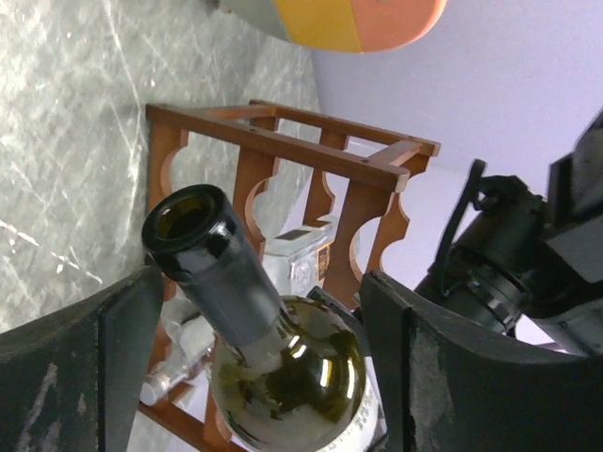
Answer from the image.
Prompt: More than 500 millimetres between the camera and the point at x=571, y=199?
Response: No.

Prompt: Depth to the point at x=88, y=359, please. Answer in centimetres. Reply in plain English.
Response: The point at x=88, y=359 is at a depth of 8.7 centimetres.

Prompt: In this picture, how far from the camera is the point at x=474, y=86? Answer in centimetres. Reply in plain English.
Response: The z-distance from the camera to the point at x=474, y=86 is 67.6 centimetres.

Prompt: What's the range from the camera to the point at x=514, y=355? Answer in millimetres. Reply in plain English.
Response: The camera sees the point at x=514, y=355 at a depth of 68 millimetres.

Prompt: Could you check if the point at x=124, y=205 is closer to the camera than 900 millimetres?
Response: Yes.

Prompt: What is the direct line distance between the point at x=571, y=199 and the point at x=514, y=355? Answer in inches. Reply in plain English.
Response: The Euclidean distance from the point at x=571, y=199 to the point at x=514, y=355 measures 7.8 inches.

